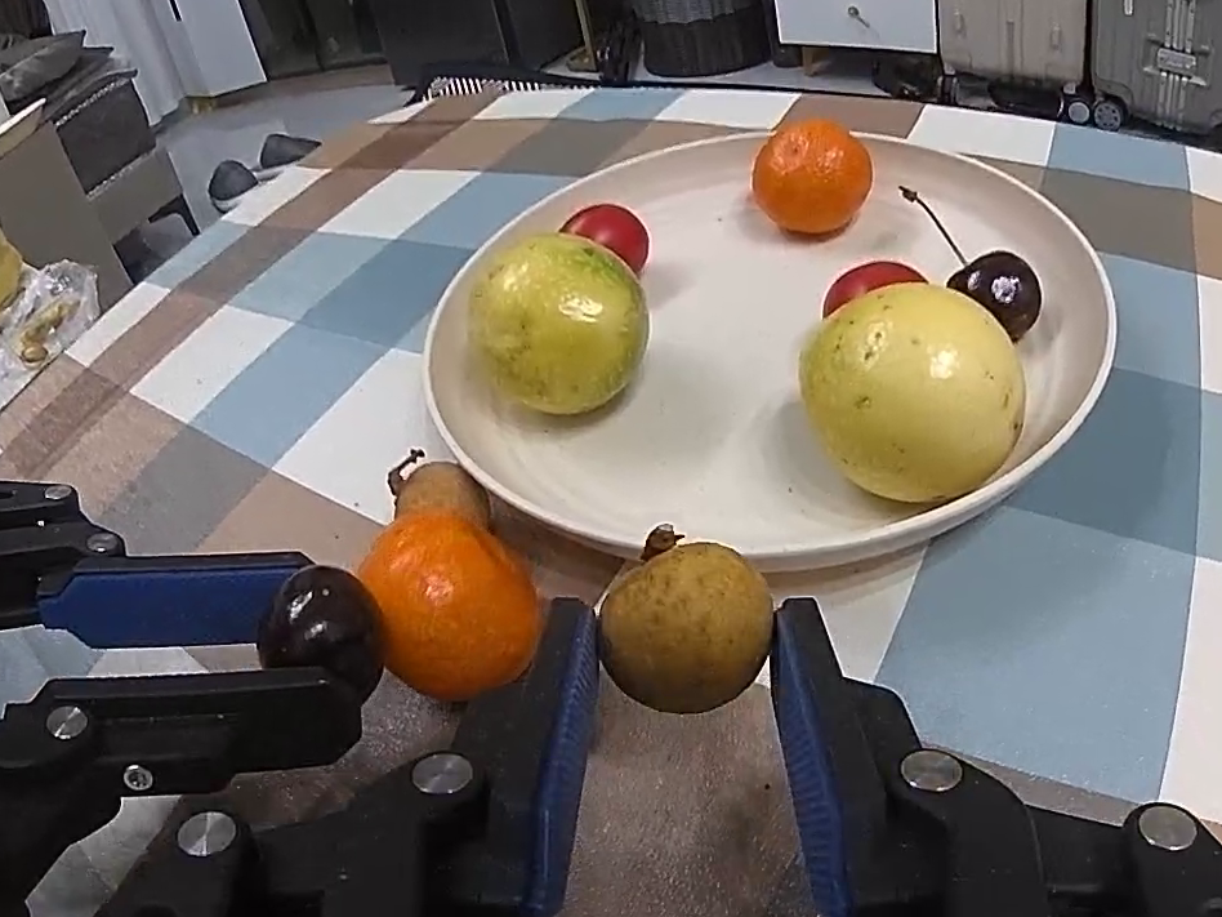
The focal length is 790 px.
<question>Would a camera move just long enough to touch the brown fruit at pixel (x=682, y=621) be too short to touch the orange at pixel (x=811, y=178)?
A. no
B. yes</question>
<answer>B</answer>
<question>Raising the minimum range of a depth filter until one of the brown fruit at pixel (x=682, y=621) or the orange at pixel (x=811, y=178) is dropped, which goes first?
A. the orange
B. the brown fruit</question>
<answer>B</answer>
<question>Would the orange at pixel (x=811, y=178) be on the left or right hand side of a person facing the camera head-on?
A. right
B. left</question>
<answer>B</answer>
